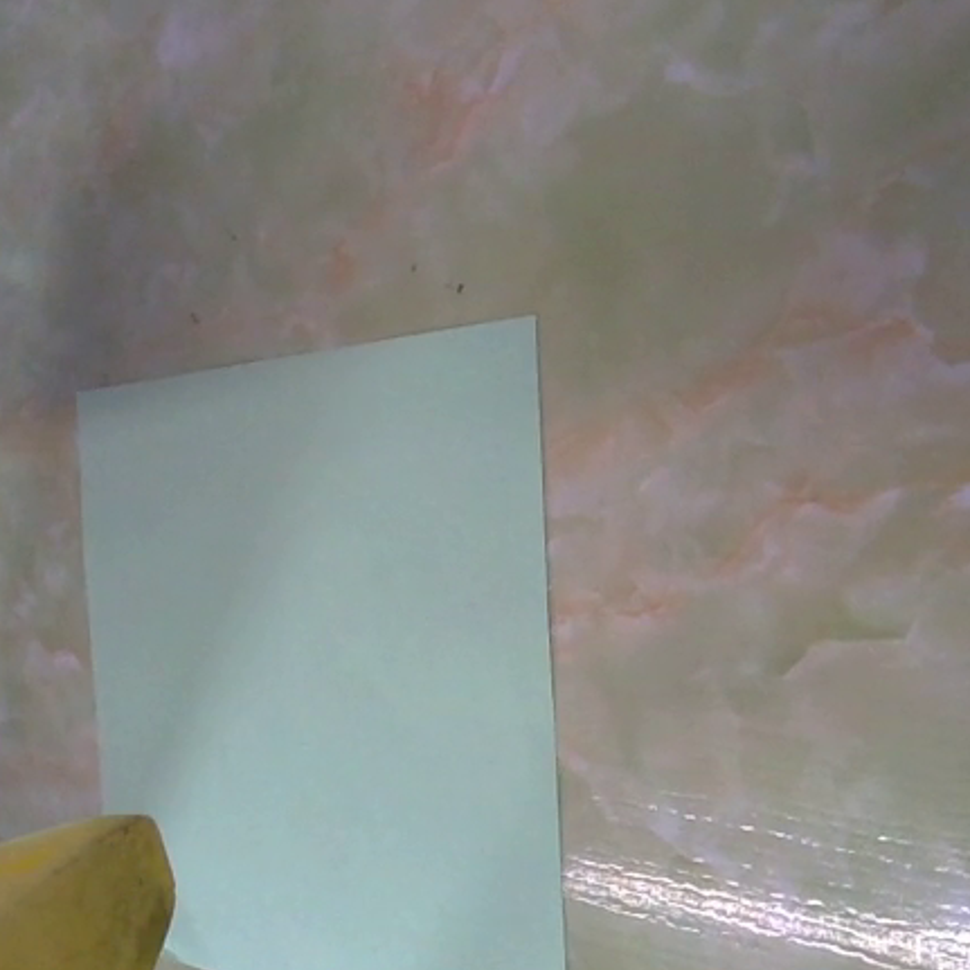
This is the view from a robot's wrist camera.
finger-to-paper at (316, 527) gap: 182 millimetres
end effector to the marble axial: 104 millimetres
lateral and vertical gripper move to the marble: 59 millimetres right, then 44 millimetres up
